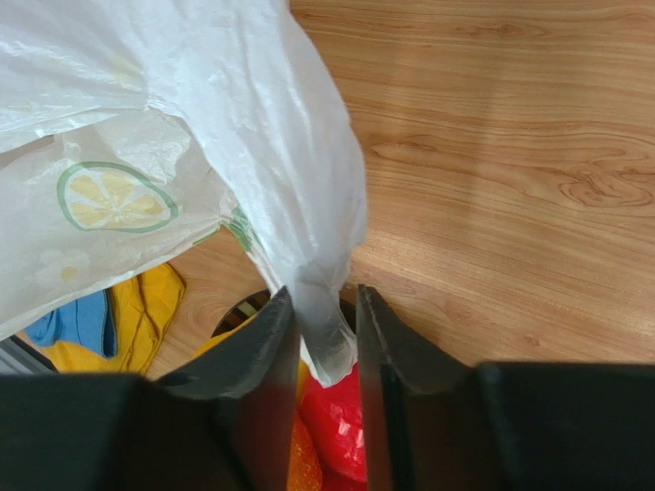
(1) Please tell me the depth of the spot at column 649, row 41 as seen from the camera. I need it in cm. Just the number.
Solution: 22.9
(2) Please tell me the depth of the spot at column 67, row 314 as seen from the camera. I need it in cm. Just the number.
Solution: 50.0
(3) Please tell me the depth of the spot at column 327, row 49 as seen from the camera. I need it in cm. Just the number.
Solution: 32.2
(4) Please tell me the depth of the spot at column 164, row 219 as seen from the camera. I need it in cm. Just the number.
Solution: 24.8
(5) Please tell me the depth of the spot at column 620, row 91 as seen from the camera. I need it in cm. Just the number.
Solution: 23.8
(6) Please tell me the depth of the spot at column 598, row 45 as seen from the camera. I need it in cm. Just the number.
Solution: 24.1
